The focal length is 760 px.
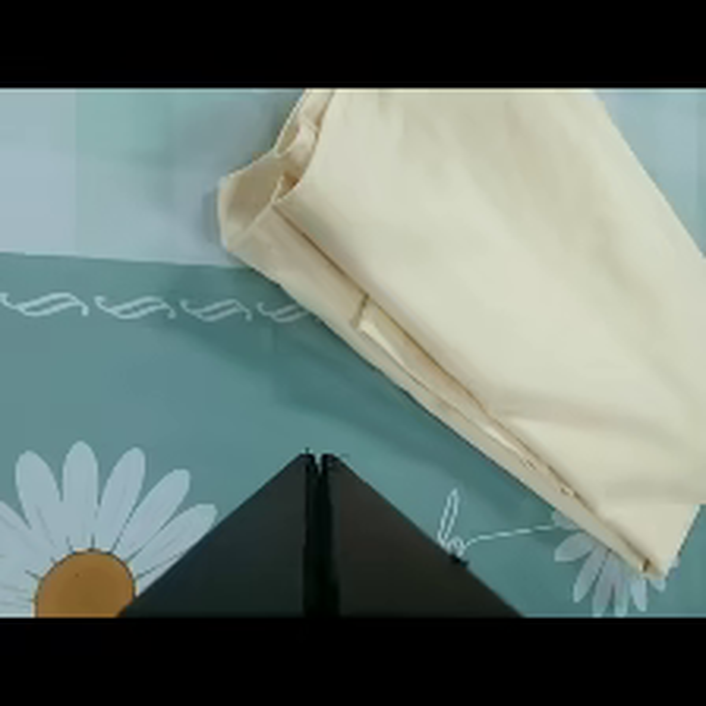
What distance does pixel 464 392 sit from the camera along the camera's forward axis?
1.217 ft

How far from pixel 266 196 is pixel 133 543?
0.512ft

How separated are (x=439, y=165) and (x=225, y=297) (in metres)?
0.121

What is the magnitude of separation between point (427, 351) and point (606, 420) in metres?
0.115

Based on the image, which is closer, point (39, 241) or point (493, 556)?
point (39, 241)

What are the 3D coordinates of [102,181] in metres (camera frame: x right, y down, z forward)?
(-0.088, -0.072, 0.295)

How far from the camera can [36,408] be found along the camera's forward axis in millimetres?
282

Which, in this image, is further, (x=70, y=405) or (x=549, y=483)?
(x=549, y=483)

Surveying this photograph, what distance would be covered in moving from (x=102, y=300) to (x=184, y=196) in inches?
2.19

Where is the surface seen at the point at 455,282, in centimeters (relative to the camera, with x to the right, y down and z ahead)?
(5.9, -3.9, 35.6)

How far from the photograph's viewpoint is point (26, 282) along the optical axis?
0.921 feet

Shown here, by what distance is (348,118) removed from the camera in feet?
1.090

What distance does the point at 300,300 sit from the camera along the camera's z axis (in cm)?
33.6

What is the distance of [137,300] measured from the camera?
30.2 centimetres

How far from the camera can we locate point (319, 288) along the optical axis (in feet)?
1.107

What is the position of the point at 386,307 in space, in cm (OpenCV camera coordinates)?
(2.6, -2.6, 34.5)

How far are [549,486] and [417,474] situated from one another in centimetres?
8.0

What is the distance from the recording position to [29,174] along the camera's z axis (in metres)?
0.281

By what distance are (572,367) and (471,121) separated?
13.2cm

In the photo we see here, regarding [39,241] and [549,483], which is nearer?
[39,241]

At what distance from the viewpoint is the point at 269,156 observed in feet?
1.063
